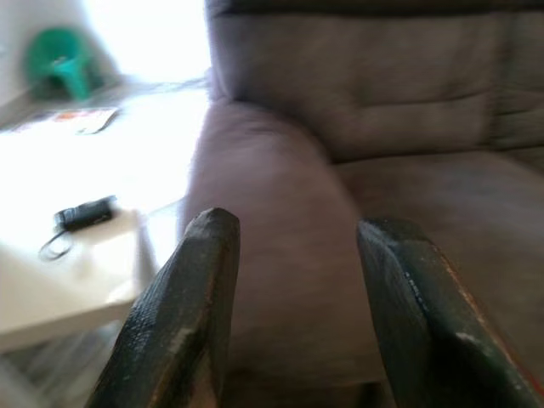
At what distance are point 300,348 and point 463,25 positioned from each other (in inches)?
33.09

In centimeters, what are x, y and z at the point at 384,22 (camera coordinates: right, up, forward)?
(25.5, 40.3, 77.3)

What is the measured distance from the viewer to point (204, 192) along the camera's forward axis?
1.560ft

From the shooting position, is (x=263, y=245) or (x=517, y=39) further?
(x=517, y=39)

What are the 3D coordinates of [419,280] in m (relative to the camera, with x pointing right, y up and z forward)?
(0.027, -0.015, 0.062)

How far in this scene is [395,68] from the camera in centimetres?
78.1

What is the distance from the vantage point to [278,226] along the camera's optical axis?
15.65 inches

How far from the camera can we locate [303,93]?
2.522ft

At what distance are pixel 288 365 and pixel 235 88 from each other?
62.9cm

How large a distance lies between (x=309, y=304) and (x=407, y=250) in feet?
0.910

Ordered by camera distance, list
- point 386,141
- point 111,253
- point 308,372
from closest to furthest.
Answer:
point 308,372
point 111,253
point 386,141

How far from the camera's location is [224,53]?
30.38 inches

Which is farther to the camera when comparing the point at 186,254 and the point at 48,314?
the point at 48,314

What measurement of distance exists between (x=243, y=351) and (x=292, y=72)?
2.033 feet

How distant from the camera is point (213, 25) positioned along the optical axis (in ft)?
2.544

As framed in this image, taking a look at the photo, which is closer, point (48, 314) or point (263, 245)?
point (263, 245)

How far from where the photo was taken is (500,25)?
2.676 feet

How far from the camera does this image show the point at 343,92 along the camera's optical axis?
0.777 meters

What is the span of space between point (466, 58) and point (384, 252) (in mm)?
920

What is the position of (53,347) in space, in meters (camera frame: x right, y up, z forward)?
(-0.584, -0.392, 0.912)

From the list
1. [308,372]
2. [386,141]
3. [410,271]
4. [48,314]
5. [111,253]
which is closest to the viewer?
[410,271]

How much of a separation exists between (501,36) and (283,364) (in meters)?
0.919

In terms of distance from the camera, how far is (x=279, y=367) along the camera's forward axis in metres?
0.323
